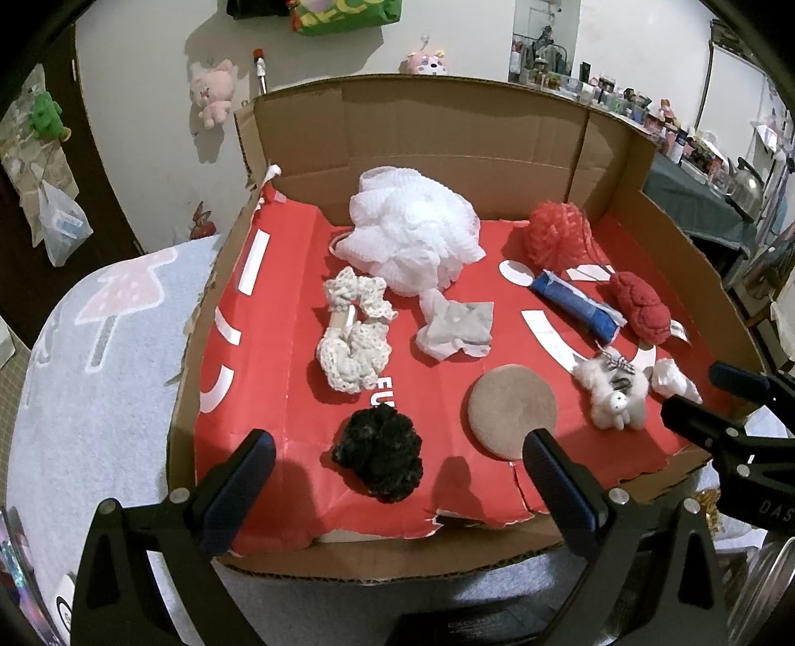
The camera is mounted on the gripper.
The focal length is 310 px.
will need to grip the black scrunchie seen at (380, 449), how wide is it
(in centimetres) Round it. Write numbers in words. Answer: Five centimetres.
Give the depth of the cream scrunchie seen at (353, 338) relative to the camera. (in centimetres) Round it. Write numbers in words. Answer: Sixteen centimetres.
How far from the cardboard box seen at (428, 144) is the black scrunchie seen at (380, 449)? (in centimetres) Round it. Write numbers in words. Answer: Twenty-two centimetres.
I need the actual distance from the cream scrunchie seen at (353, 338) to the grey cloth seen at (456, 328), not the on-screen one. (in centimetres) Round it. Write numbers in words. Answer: Six centimetres.
